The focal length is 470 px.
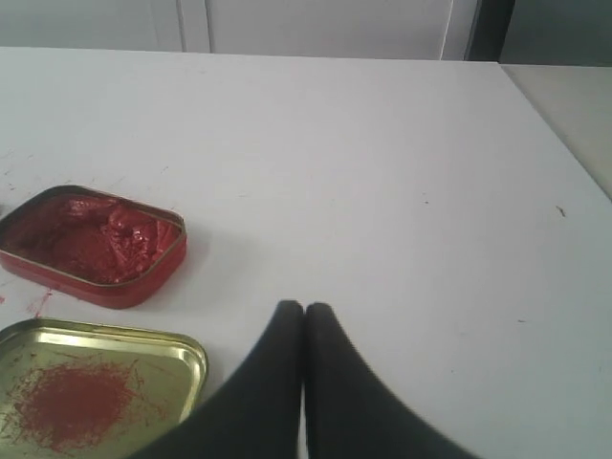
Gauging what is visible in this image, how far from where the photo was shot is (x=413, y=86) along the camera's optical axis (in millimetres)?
592

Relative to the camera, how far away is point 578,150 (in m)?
0.484

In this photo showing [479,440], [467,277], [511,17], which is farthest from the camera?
[511,17]

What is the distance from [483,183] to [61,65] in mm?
554

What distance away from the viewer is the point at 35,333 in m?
0.291

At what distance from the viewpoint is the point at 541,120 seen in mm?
522

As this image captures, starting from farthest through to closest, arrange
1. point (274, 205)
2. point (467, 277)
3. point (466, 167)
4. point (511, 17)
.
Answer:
point (511, 17)
point (466, 167)
point (274, 205)
point (467, 277)

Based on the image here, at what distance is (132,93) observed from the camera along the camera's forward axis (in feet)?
1.875

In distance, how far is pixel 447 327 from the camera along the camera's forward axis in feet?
1.000

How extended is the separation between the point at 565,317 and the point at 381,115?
11.68 inches

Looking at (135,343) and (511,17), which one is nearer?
(135,343)

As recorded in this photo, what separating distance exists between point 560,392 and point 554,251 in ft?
0.406

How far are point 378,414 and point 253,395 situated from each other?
1.9cm

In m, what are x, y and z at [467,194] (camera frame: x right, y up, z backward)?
(0.143, 0.014, -0.417)

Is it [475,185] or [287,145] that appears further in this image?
[287,145]

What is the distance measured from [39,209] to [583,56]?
906 millimetres

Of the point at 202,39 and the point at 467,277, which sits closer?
the point at 467,277

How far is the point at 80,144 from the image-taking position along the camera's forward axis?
475mm

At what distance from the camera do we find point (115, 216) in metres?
0.365

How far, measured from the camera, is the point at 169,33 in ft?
2.741

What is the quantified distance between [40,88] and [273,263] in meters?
0.421

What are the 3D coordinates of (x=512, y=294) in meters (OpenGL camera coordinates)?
(0.143, -0.058, -0.328)

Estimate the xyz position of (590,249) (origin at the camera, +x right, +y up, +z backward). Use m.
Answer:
(0.217, -0.030, -0.363)
